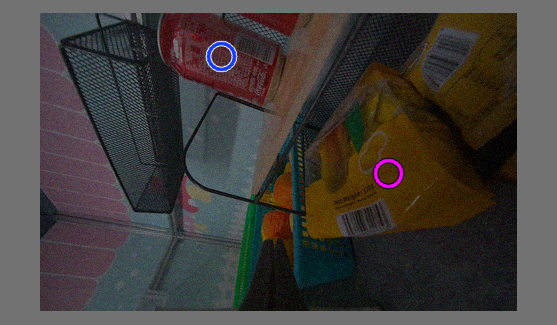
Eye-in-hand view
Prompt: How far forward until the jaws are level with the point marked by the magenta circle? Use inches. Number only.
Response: 1.6

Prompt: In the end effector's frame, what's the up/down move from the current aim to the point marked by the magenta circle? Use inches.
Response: up 0.9

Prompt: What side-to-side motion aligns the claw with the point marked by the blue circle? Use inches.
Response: left 1.9

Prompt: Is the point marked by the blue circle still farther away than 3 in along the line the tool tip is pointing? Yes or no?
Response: yes

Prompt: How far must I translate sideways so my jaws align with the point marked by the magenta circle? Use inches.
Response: right 3.3

